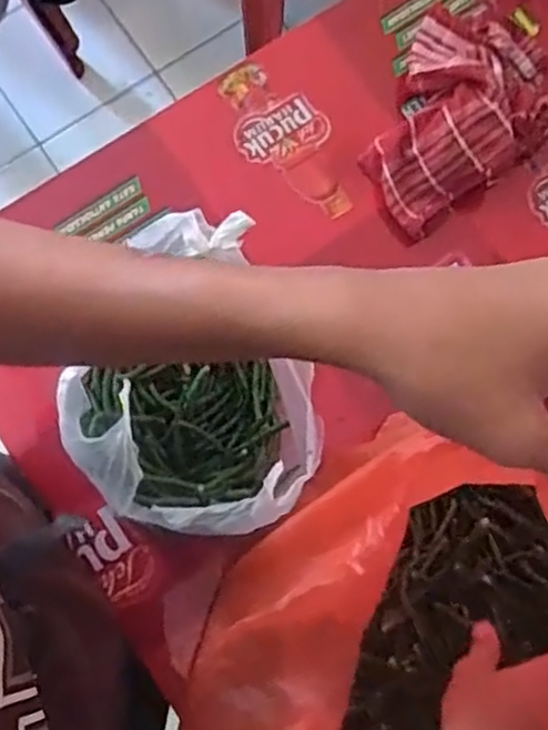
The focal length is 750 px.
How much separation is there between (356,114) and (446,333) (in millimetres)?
615

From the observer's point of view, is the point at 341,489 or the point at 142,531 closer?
the point at 341,489

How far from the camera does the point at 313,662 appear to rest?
521 millimetres

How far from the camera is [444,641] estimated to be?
0.599 m

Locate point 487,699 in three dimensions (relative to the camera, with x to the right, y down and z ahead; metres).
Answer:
(0.141, 0.222, 0.502)

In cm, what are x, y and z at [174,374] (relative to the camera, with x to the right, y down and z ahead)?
(-9.1, 0.9, 68.2)

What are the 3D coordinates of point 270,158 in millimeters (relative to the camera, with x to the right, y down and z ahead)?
(-5, -222, 812)

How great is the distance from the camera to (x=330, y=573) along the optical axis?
1.540 feet

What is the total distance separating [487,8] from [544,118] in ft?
0.522

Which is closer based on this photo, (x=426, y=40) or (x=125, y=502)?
(x=125, y=502)

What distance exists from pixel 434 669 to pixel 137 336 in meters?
0.413

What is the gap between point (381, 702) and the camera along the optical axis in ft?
1.902

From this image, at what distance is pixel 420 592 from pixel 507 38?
580 mm

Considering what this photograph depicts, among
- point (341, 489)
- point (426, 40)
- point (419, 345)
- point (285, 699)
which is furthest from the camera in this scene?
point (426, 40)

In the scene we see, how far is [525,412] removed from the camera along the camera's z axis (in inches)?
10.97

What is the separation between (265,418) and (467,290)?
428 mm

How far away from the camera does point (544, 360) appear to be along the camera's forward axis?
27.7 centimetres

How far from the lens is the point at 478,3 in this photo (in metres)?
0.856

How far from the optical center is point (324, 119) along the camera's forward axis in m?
0.823

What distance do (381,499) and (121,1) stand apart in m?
1.744

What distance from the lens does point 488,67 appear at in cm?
76.6

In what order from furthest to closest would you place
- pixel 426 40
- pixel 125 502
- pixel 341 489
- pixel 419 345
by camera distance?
pixel 426 40 > pixel 125 502 > pixel 341 489 > pixel 419 345
